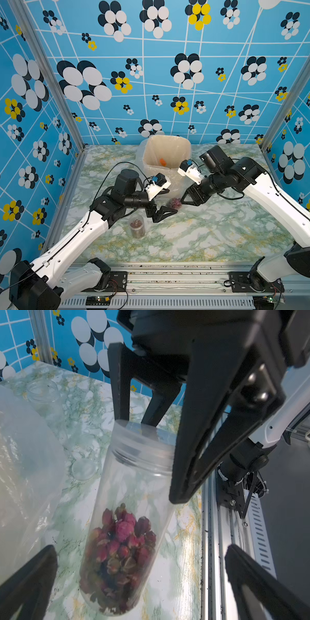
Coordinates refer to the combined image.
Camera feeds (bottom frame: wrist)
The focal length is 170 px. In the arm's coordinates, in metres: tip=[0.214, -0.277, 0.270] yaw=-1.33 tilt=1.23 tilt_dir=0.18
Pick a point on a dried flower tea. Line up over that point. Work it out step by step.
Dried flower tea: at (120, 552)
Spot straight below the gripper: (129, 570)
Error right in the picture ≈ -0.007 m
Error up in the picture ≈ 0.008 m
Picture right, in the arm's axes = (cos(yaw), sin(yaw)) = (cos(-1.33), sin(-1.33)) = (0.238, -0.971)
Picture up, in the arm's axes = (-sin(yaw), cos(yaw)) = (0.971, 0.238)
Move = error right * picture right + error up * picture up = -0.007 * (0.238, -0.971) + 0.008 * (0.971, 0.238) = (0.006, 0.009) m
New position = tip + move = (0.214, -0.277) + (0.006, 0.009) = (0.220, -0.268) m
Length of the move = sqrt(0.006^2 + 0.009^2) = 0.011 m
Lined up before moving (within 0.02 m)? 0.011 < 0.02, so yes
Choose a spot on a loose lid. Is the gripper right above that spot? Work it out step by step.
Loose lid: at (83, 470)
Spot straight below the gripper: (129, 570)
Error right in the picture ≈ -0.095 m
Error up in the picture ≈ 0.247 m
Picture right, in the arm's axes = (cos(yaw), sin(yaw)) = (cos(-1.33), sin(-1.33)) = (0.238, -0.971)
Picture up, in the arm's axes = (-sin(yaw), cos(yaw)) = (0.971, 0.238)
Move = error right * picture right + error up * picture up = -0.095 * (0.238, -0.971) + 0.247 * (0.971, 0.238) = (0.217, 0.151) m
New position = tip + move = (0.214, -0.277) + (0.217, 0.151) = (0.431, -0.126) m
Length of the move = sqrt(0.217^2 + 0.151^2) = 0.264 m
Lined up (within 0.02 m)? 0.264 >= 0.02, so no
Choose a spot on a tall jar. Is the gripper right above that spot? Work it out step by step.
Tall jar: at (131, 497)
Spot straight below the gripper: (129, 570)
Error right in the picture ≈ -0.004 m
Error up in the picture ≈ 0.028 m
Picture right, in the arm's axes = (cos(yaw), sin(yaw)) = (cos(-1.33), sin(-1.33)) = (0.238, -0.971)
Picture up, in the arm's axes = (-sin(yaw), cos(yaw)) = (0.971, 0.238)
Move = error right * picture right + error up * picture up = -0.004 * (0.238, -0.971) + 0.028 * (0.971, 0.238) = (0.026, 0.011) m
New position = tip + move = (0.214, -0.277) + (0.026, 0.011) = (0.240, -0.266) m
Length of the move = sqrt(0.026^2 + 0.011^2) = 0.028 m
Lined up (within 0.02 m)? 0.028 >= 0.02, so no
